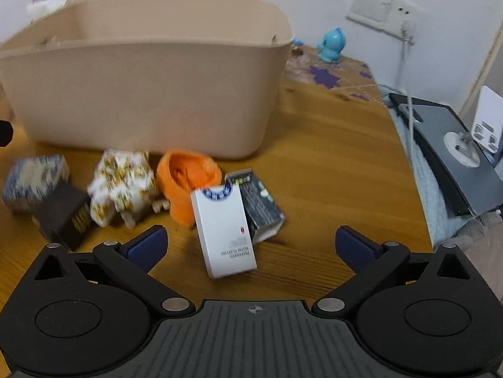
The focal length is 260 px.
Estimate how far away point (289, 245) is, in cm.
19.7
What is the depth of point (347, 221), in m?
0.220
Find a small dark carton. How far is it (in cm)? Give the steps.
Location: (265, 219)
Edges: (243, 169), (271, 236)
Apparent span = sqrt((271 - 243)^2 + (236 - 169)^2) = 73 px
True span ≈ 5.6 cm
Depth = focal length * true span / apparent span = 260 * 5.6 / 73 = 19.9 cm
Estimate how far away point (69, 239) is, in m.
0.148
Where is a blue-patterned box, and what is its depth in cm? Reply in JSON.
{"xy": [32, 178], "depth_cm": 16.8}
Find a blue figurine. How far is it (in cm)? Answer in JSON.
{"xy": [334, 42], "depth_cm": 44.3}
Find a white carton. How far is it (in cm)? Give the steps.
Location: (222, 227)
Edges: (213, 187), (233, 274)
Apparent span = sqrt((233 - 213)^2 + (274 - 187)^2) = 89 px
True span ≈ 5.9 cm
Depth = focal length * true span / apparent span = 260 * 5.9 / 89 = 17.2 cm
